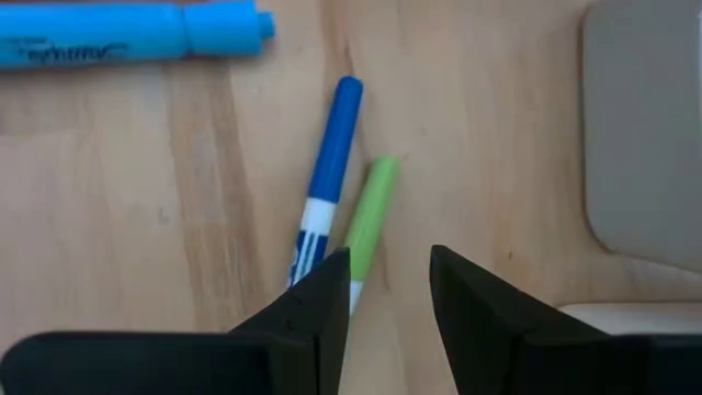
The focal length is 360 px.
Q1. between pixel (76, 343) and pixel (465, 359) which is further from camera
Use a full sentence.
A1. Given pixel (76, 343) and pixel (465, 359), the farther one from the lens is pixel (465, 359).

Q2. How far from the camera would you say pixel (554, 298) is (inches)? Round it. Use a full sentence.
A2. In this image, the depth of pixel (554, 298) is roughly 6 in.

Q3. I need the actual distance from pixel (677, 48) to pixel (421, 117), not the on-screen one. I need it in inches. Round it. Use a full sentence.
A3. The 3D distance between pixel (677, 48) and pixel (421, 117) comes to 3 in.

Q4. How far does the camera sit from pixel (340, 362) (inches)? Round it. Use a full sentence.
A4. Relative to the camera, pixel (340, 362) sits at a depth of 3 in.

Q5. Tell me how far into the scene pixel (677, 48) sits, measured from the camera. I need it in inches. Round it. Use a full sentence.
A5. Judging by eye, pixel (677, 48) is 5 in from the camera.

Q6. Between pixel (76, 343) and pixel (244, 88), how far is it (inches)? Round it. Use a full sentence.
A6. A straight line from pixel (244, 88) to pixel (76, 343) would be 4 in long.

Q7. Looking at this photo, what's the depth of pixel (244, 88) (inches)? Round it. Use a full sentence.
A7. The estimated depth of pixel (244, 88) from the camera is 5 in.

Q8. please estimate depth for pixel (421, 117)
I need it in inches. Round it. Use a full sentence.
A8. From where the picture was taken, pixel (421, 117) is about 6 in away.

